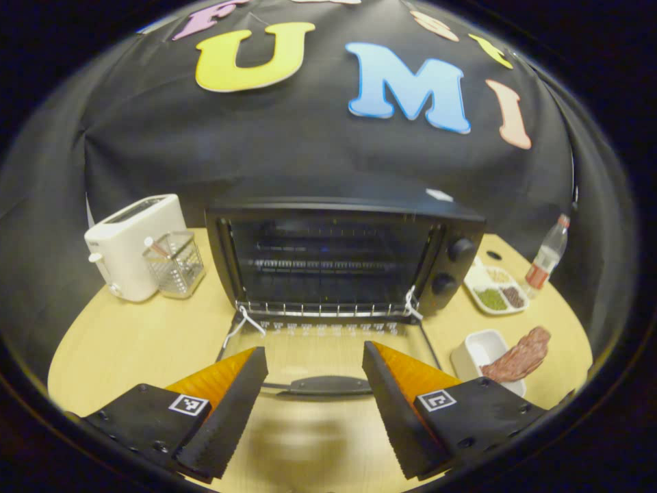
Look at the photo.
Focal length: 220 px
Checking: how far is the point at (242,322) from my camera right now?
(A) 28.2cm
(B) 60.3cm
(A) 28.2cm
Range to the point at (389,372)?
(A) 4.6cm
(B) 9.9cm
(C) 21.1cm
(B) 9.9cm
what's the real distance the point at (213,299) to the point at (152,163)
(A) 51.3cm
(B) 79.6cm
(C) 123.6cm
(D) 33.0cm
(A) 51.3cm
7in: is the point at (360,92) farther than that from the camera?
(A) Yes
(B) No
(A) Yes
